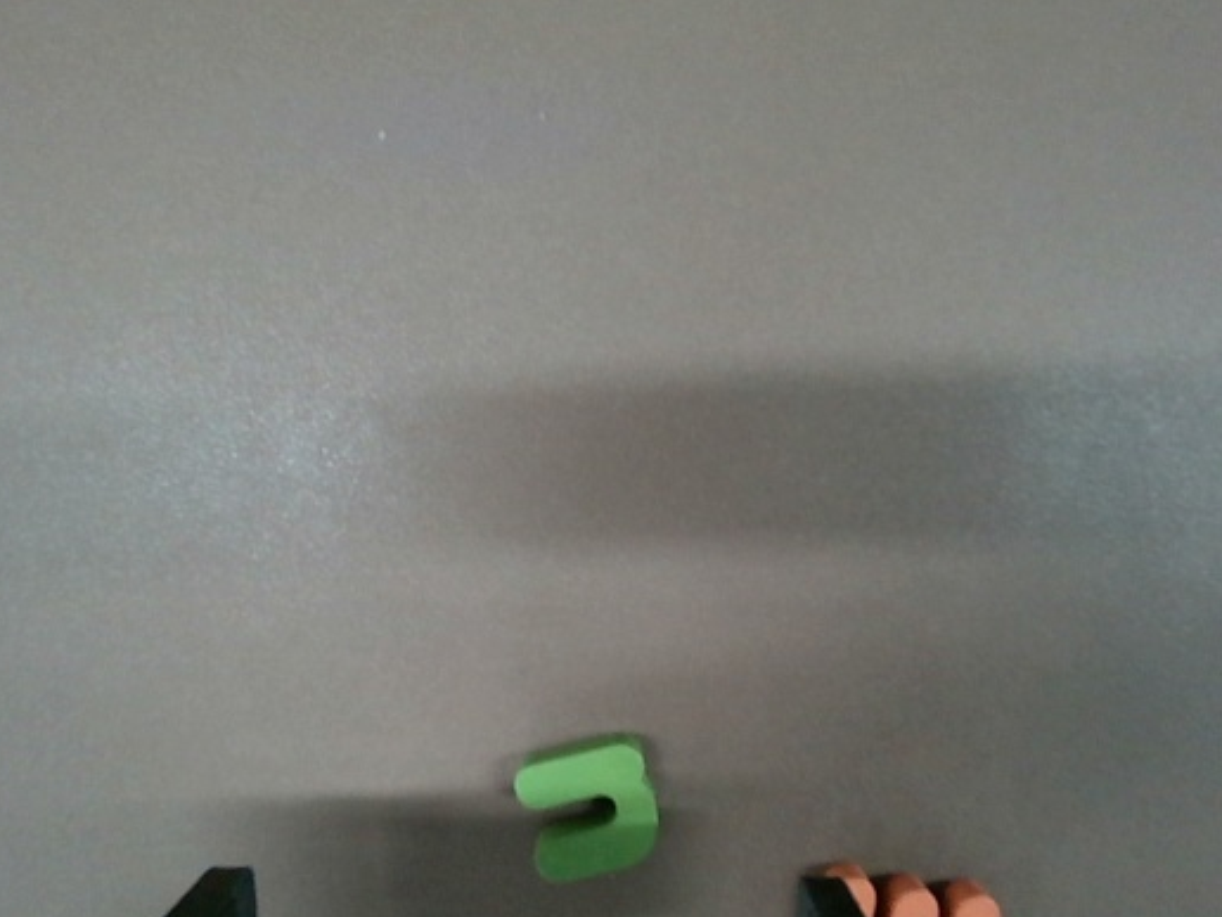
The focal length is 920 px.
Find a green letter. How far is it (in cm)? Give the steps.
Location: (602, 768)
Edge pixels: (571, 745), (606, 870)
Size in pixels = √((606 − 571)² + (870 − 745)²) = 130 px
Real size ≈ 2.5 cm
Depth = focal length × real size / size in pixels = 920 × 2.5 / 130 = 17.7 cm
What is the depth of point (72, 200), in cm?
16.2
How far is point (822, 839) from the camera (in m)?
0.177
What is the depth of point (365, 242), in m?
0.163
